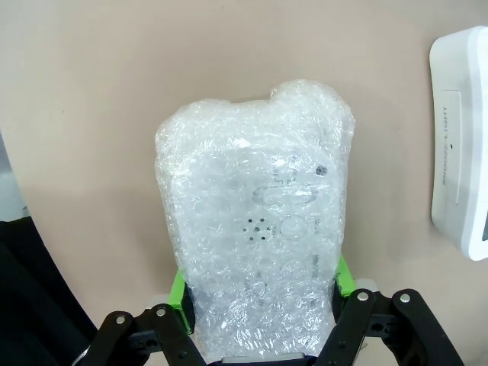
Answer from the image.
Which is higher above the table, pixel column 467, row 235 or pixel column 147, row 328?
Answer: pixel column 147, row 328
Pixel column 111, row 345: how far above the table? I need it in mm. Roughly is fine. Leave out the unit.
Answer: 104
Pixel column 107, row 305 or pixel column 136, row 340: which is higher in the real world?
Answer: pixel column 136, row 340
